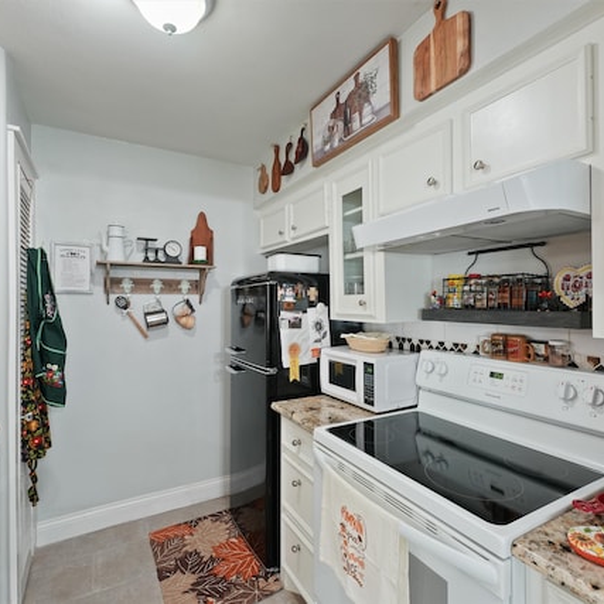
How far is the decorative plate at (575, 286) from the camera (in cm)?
129.7
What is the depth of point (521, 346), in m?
1.462
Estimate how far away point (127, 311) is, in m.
2.543
